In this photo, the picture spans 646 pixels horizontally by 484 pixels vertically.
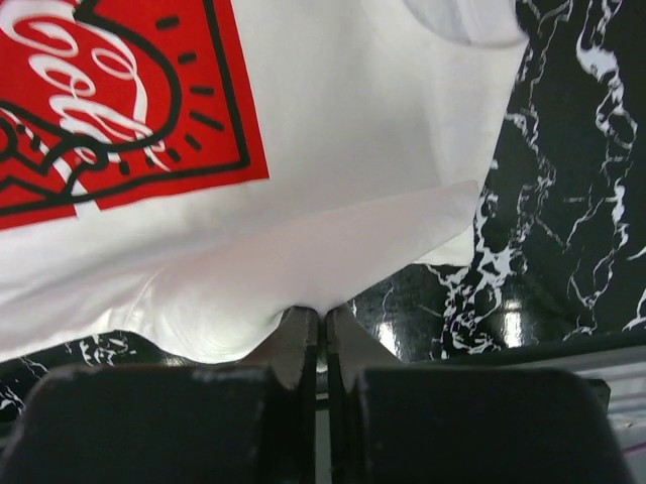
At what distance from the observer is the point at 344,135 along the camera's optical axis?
0.271m

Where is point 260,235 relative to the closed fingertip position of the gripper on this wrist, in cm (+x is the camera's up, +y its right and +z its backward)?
(2.8, -4.8, -14.7)

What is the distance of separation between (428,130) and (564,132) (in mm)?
96

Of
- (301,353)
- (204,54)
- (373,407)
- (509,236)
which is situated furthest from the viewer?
(509,236)

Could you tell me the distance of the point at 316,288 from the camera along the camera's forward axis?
13.6cm

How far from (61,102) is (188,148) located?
0.087 metres

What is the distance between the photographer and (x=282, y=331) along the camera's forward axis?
0.100m

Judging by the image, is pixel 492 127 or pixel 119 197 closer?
pixel 492 127

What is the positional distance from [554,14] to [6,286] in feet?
1.458

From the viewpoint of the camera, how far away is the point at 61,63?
0.818ft

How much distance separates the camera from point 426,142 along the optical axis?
271mm

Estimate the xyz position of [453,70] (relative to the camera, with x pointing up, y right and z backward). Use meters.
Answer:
(0.112, 0.080, -0.249)

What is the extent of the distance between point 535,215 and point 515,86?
0.322ft

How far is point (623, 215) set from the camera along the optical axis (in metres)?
0.299

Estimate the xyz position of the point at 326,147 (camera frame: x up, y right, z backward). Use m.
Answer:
(0.069, 0.000, -0.275)

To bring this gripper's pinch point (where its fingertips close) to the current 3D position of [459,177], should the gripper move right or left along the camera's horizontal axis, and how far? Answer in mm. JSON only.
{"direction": "right", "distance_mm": 97}

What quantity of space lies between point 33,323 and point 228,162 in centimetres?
21.4

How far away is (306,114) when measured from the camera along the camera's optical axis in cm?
26.4

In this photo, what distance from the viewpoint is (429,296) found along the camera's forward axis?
0.334m

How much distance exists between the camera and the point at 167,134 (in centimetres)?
27.0

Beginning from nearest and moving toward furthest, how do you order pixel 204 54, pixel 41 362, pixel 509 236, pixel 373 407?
1. pixel 373 407
2. pixel 204 54
3. pixel 509 236
4. pixel 41 362

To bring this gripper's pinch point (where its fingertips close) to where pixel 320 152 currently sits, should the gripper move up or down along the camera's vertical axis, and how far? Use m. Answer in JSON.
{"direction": "up", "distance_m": 0.085}

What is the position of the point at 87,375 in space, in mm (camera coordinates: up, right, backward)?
(-11, -21, -34)

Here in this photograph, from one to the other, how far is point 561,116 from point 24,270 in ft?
1.377

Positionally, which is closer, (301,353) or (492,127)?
(301,353)

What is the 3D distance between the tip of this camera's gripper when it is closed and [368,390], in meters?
0.114

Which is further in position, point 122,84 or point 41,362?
point 41,362
